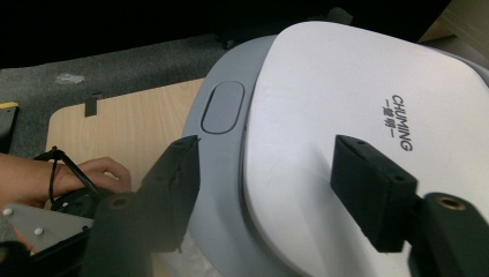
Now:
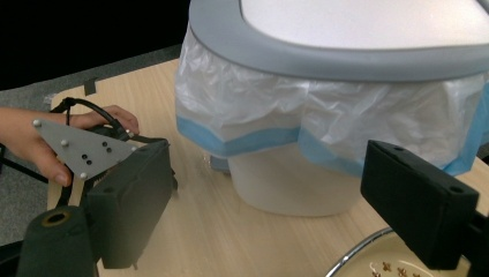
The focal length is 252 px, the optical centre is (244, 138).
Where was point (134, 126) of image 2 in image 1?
[124, 184]
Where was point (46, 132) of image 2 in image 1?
[19, 219]
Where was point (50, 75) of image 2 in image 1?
[63, 56]
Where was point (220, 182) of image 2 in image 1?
hidden
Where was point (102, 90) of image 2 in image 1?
[102, 112]
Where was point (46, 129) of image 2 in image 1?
[19, 216]
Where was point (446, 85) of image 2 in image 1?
out of view
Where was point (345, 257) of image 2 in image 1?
out of view
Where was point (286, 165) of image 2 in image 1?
out of view
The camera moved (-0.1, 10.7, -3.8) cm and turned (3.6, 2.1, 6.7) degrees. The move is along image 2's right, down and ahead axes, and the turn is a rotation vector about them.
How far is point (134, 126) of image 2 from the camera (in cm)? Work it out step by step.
Match in image 1: (124, 184)
Lens distortion: small
Without the rotation = (124, 184) rotated by (-3.6, -2.1, -6.7) degrees = (118, 216)
Shift in y = 216 - 126 = 90 px
Pixels from centre = 216 - 138 = 78 px
Depth = (focal length * move down - pixels from centre * move ahead) / shift = (252 * 10.7 - 78 * (-3.8)) / 90 = (2696.4 - (-296.4)) / 90 = 2992.8 / 90 = 33.3 cm
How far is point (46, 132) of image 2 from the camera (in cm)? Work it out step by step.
Match in image 1: (19, 219)
Lens distortion: small
Without the rotation = (19, 219) rotated by (-3.6, -2.1, -6.7) degrees = (8, 268)
Shift in y = 268 - 132 = 136 px
Pixels from centre = 268 - 138 = 130 px
Depth = (focal length * move down - pixels from centre * move ahead) / shift = (252 * 10.7 - 130 * (-3.8)) / 136 = (2696.4 - (-494)) / 136 = 3190.4 / 136 = 23.5 cm
